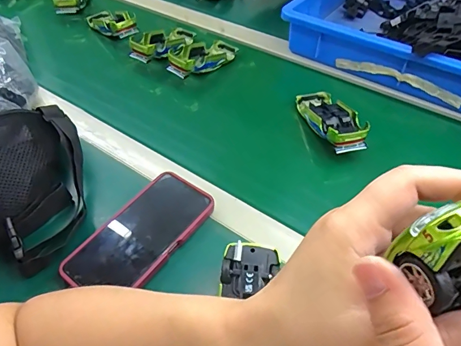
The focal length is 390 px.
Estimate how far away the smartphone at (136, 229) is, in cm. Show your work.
Edges: (70, 286), (188, 182)
True size parallel to the image plane ~ 17.0 cm
Size in pixels = sqrt((188 - 70)**2 + (286 - 182)**2) = 157 px
Depth = focal length * true size / size in pixels = 390 * 17.0 / 157 = 42.2 cm
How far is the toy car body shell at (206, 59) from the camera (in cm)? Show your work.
Edges: (167, 66), (238, 50)
True size parallel to the image plane ~ 12.3 cm
Size in pixels = sqrt((238 - 167)**2 + (66 - 50)**2) = 73 px
Depth = focal length * true size / size in pixels = 390 * 12.3 / 73 = 65.7 cm
